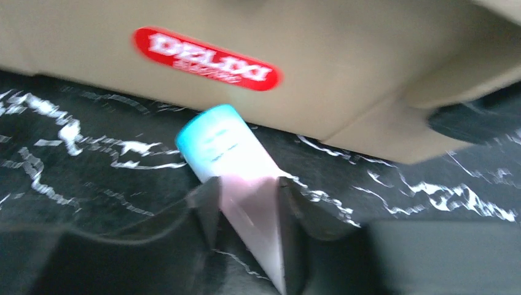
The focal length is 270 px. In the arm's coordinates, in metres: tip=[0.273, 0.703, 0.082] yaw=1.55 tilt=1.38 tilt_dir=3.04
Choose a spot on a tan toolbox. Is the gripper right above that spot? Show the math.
Tan toolbox: at (378, 59)
Going straight down, the gripper lands at: (244, 184)
Gap right in the picture ≈ 0.042 m
Gap up in the picture ≈ 0.043 m
Picture right, in the arm's axes = (cos(yaw), sin(yaw)) = (cos(1.55), sin(1.55)) = (0.021, 1.000)
Picture up, in the arm's axes = (-sin(yaw), cos(yaw)) = (-1.000, 0.021)
Move = gap right × picture right + gap up × picture up = 0.042 × (0.021, 1.000) + 0.043 × (-1.000, 0.021) = (-0.042, 0.043) m
Goal = tip + move = (0.273, 0.703) + (-0.042, 0.043) = (0.231, 0.746) m
Distance to move = √((-0.042)² + 0.043²) = 0.060 m
Lined up (within 0.02 m)? 0.060 ≥ 0.02, so no
